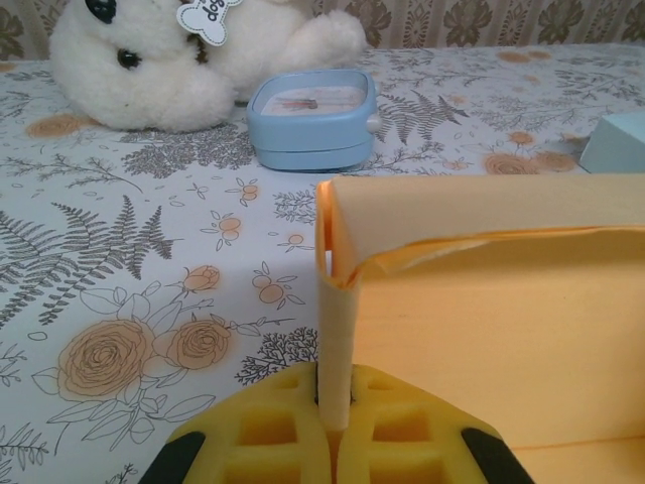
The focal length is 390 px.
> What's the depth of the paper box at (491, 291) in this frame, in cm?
roughly 10.7 cm
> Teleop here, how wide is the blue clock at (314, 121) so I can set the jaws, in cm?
roughly 8.8 cm
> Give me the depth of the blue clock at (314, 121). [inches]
roughly 9.8 in
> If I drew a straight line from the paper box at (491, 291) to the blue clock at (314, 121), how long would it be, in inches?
roughly 7.0 in
